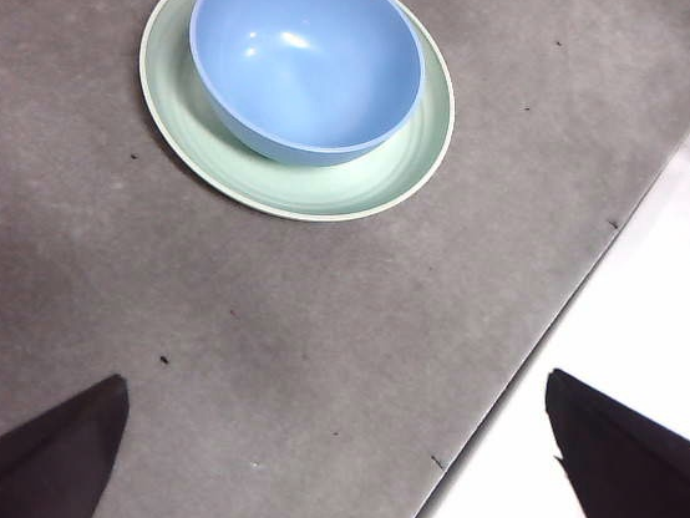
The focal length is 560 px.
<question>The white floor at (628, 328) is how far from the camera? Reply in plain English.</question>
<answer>Somewhere near 15.0 in.</answer>
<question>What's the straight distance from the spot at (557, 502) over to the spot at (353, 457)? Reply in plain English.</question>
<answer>Best guess: 4.8 in.</answer>
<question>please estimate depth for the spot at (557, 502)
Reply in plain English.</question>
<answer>12.8 in.</answer>
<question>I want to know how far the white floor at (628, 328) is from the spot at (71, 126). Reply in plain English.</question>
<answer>Best guess: 14.6 in.</answer>
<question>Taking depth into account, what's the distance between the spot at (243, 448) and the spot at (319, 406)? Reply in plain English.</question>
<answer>Estimated: 1.8 in.</answer>
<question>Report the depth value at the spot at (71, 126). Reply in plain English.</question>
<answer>Roughly 12.9 in.</answer>
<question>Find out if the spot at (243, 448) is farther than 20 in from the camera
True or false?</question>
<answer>False</answer>
